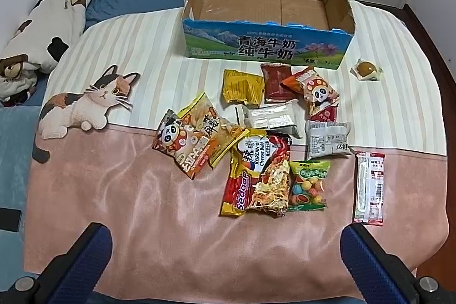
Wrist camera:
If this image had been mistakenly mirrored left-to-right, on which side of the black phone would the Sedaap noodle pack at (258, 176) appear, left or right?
Left.
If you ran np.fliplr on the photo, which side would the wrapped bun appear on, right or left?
Left.
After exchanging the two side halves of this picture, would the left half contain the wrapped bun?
Yes.
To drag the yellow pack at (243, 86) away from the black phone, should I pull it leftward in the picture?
No.
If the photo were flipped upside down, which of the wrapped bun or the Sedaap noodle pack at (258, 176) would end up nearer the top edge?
The Sedaap noodle pack.
